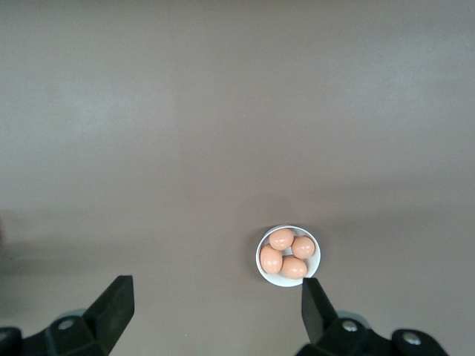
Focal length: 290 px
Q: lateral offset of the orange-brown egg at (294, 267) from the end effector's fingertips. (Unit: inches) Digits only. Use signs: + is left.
-4.5
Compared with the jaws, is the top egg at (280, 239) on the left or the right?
right
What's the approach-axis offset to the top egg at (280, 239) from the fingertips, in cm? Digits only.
34.2
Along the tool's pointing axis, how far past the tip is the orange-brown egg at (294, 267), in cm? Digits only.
34.2
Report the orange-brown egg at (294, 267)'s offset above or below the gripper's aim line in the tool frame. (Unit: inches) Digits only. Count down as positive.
5.6
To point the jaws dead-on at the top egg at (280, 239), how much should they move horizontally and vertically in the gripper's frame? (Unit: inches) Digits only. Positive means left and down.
(-3.5, 3.5)
